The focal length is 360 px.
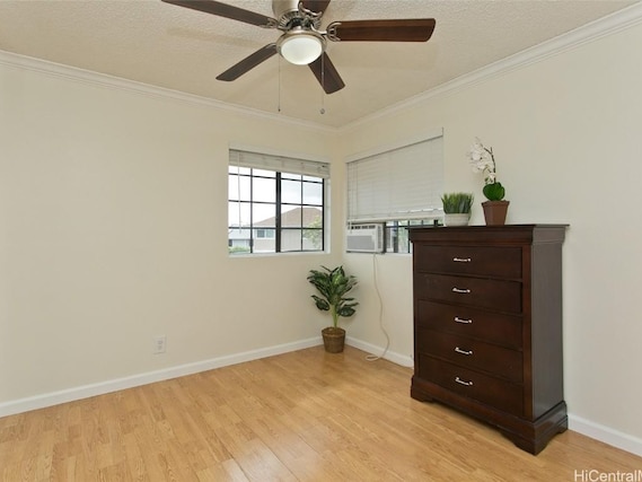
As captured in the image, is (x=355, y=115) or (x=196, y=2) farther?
(x=355, y=115)

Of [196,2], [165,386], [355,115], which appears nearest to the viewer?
[196,2]

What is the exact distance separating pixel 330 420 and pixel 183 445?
0.88 metres

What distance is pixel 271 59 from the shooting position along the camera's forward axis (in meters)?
2.38

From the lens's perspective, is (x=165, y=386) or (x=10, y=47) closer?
(x=10, y=47)

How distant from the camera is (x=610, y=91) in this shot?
207cm

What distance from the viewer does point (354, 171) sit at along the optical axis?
12.4 ft

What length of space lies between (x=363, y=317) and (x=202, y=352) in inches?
62.3

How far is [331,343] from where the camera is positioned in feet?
11.6

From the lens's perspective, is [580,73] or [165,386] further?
[165,386]

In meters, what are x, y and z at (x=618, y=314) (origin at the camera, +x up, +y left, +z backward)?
(-0.40, -1.64, -2.05)

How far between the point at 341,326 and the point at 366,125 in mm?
2101

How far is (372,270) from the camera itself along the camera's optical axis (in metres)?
3.54

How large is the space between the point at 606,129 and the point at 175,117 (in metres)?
2.96

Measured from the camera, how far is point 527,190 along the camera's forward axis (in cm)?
242

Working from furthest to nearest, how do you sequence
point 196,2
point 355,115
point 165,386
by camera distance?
1. point 355,115
2. point 165,386
3. point 196,2

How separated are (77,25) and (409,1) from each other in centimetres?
183

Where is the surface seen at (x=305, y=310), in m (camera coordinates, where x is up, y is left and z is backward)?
(-0.72, 0.17, -3.70)

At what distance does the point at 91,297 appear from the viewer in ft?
8.42

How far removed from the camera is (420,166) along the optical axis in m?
3.13

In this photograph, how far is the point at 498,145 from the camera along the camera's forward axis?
257 cm

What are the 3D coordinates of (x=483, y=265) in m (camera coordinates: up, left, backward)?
(-0.15, -0.96, -2.18)

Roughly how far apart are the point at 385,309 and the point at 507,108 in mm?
1912
